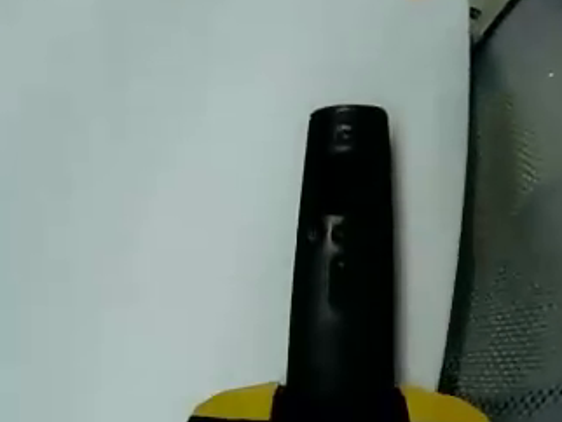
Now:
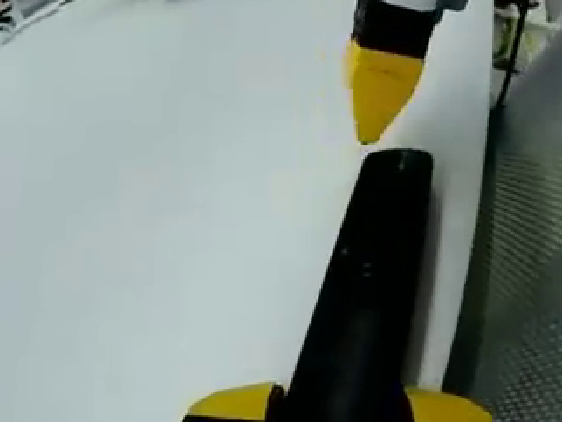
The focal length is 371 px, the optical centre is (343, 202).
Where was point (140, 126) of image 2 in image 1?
[98, 88]
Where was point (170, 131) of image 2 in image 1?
[130, 90]
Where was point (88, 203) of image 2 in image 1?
[57, 184]
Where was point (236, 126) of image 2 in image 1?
[201, 76]
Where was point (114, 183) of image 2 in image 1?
[80, 158]
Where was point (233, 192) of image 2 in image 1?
[207, 153]
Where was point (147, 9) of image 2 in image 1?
out of view
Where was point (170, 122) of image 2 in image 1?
[129, 80]
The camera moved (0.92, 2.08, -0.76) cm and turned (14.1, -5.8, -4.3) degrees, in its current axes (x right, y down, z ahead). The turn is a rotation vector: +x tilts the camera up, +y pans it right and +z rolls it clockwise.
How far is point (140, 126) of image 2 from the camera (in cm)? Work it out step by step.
In image 1: (98, 88)
Lens distortion: too large to triangulate
Depth ≈ 24.1 cm
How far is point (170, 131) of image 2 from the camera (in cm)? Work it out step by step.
In image 1: (130, 90)
Lens distortion: too large to triangulate
Depth ≈ 23.4 cm
